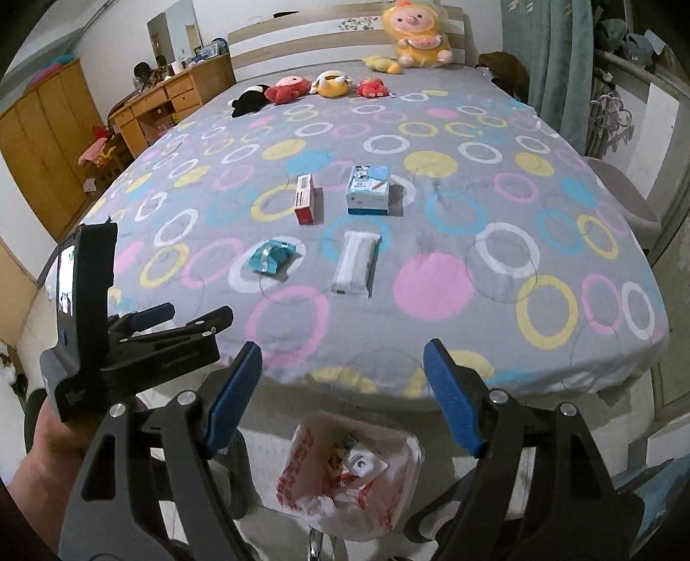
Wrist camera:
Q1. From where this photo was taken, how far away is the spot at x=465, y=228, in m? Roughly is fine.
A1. 0.36 meters

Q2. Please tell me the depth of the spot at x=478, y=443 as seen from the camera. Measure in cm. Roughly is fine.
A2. 6 centimeters

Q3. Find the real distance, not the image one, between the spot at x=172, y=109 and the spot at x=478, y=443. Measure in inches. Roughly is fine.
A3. 103 inches

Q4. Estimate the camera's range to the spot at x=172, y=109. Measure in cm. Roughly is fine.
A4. 159 centimeters

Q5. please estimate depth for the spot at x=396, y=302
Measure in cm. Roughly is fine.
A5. 30 centimeters

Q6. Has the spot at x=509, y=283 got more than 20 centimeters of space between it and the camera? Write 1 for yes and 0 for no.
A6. 1

